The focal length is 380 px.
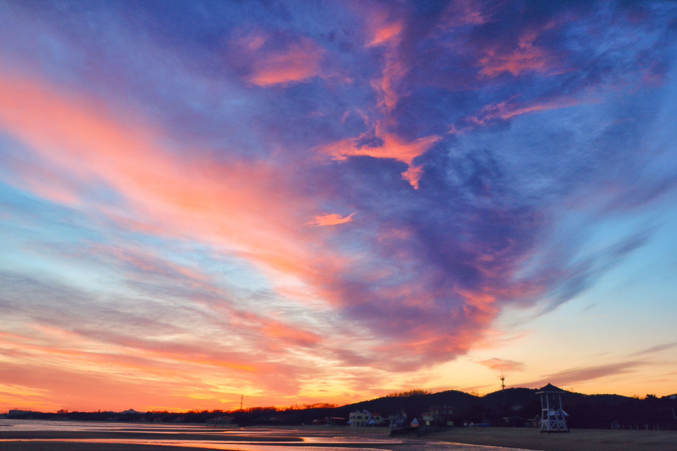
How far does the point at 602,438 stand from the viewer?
137 feet

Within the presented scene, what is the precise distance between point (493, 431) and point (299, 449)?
44.6 meters

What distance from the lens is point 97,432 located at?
2484 inches

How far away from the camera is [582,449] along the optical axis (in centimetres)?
3603

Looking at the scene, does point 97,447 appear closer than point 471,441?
Yes

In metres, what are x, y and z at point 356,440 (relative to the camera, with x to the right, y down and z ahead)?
(2.59, 31.45, 55.75)

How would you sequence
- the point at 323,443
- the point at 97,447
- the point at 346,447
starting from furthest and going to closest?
the point at 323,443
the point at 346,447
the point at 97,447

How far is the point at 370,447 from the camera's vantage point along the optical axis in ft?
142

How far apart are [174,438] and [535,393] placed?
51.4m

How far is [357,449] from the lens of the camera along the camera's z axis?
38.9m

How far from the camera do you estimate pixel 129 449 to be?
32.8 meters

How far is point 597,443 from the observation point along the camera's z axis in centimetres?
3888

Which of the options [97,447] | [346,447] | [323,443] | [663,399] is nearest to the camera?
[97,447]

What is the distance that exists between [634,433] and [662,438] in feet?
28.3

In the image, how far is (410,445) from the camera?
48000 mm

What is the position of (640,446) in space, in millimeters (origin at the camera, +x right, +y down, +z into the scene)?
(27030, 19778, 34219)

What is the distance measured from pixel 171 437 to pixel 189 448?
25.5 metres

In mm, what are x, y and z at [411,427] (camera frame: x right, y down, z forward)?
(14809, 41122, 77500)

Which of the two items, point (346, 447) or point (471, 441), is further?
point (471, 441)

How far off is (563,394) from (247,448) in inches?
1900

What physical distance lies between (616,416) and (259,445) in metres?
66.7

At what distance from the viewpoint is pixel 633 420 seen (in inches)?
2653

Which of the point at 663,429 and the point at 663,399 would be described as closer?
the point at 663,429
